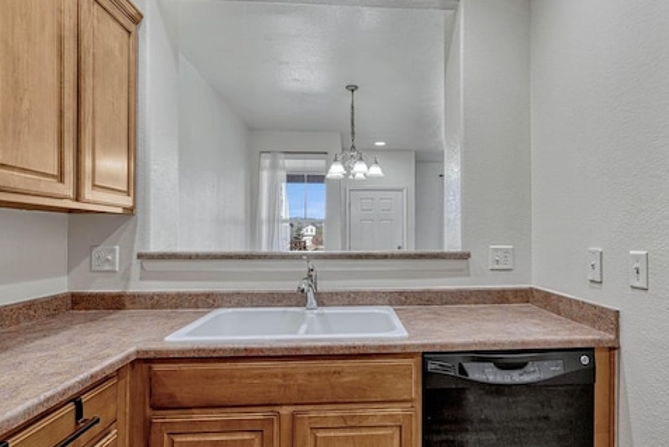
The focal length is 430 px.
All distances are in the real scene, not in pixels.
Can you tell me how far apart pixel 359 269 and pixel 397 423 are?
808 mm

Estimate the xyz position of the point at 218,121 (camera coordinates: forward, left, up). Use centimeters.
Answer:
(430, 110, 98)

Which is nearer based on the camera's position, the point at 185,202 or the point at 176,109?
the point at 176,109

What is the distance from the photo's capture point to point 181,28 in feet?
9.41

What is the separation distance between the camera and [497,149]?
6.44 ft

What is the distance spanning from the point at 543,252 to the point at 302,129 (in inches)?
170

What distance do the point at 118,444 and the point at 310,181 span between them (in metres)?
4.82

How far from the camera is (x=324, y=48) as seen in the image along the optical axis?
124 inches

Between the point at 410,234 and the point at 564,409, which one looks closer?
the point at 564,409

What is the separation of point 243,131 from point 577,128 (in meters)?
4.45

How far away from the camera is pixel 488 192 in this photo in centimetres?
196

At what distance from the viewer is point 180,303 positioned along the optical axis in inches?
77.3

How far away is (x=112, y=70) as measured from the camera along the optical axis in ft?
5.83

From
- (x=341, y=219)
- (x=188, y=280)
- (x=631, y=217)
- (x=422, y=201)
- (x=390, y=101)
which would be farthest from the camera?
(x=422, y=201)

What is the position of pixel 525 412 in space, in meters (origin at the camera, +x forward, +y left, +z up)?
(1.30, -0.61, -0.60)

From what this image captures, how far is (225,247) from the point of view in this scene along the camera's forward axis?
4.74m

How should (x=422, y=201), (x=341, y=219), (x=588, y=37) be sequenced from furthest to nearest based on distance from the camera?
(x=422, y=201)
(x=341, y=219)
(x=588, y=37)

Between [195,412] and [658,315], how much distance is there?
1358 millimetres

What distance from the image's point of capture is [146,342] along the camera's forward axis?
1386 mm

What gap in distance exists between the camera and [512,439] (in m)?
1.30

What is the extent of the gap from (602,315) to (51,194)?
1.80 meters

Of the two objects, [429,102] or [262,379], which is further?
[429,102]

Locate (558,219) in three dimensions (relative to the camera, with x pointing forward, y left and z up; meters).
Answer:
(1.69, -0.92, 0.02)
